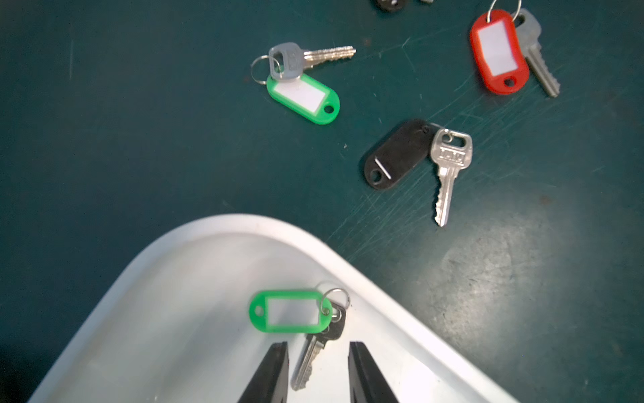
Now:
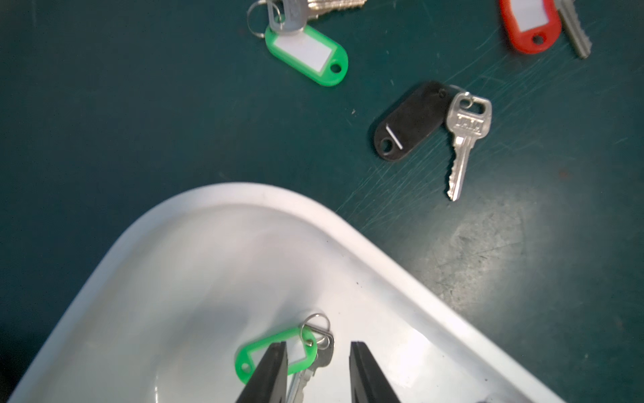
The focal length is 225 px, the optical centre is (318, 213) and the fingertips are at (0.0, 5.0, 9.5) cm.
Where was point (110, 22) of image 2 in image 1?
[133, 72]
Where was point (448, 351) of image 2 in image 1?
[443, 376]
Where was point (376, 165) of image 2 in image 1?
[367, 193]
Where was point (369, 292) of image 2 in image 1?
[363, 315]
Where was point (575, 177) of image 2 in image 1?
[557, 204]
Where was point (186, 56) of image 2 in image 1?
[196, 101]
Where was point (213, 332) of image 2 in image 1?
[212, 351]
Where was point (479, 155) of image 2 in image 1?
[463, 184]
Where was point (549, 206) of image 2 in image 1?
[534, 230]
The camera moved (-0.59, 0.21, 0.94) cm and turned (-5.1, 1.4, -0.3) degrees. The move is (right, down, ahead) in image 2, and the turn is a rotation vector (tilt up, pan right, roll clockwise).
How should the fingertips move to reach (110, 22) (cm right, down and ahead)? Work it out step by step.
Same point in image 1: (133, 72)
Lens distortion: small, but non-square pixels can throw off triangulation
Depth ≈ 12.2 cm
Right of the camera ≈ -11.3 cm
Down from the camera ≈ -9.7 cm
From the fingertips = (right, down, depth) - fingertips = (-11.3, -9.7, 12.2) - (0.0, 5.0, 9.5) = (-11.3, -14.7, 2.7) cm
Between the fingers? no
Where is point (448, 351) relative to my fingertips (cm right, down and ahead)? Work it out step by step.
Same point in image 1: (443, 376)
Lens distortion: small
Corrected for the turn = (443, 376) rotated by (5.1, -1.4, 0.3) degrees = (428, 346)
Shift in x = 428 - 448 = -20 px
Pixels from centre = 428 - 318 = 110 px
Depth = (focal length × move right - pixels from centre × move ahead) / shift = (225 × (-0.59) - 110 × 0.94) / (-20) = (-132.75 - 103.4) / (-20) = -236.15 / (-20) = 11.8 cm
Right of the camera ≈ 6.8 cm
Down from the camera ≈ 6.7 cm
From the fingertips = (right, down, depth) - fingertips = (6.8, 6.7, 11.8) - (0.0, 5.0, 9.5) = (6.8, 1.7, 2.3) cm
Between the fingers? no
